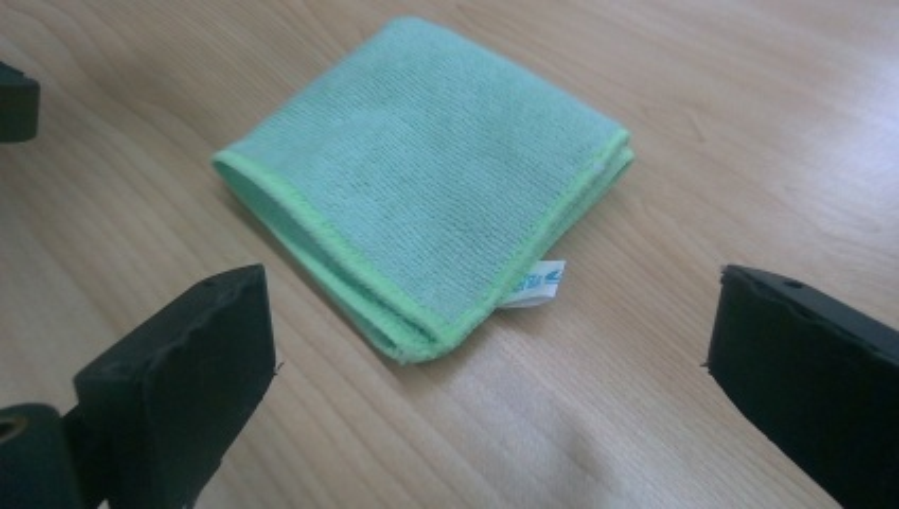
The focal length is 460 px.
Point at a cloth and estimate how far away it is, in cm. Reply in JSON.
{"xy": [425, 191], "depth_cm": 16.9}
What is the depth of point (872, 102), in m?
0.222
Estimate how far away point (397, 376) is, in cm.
15.4
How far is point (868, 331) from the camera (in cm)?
6.5
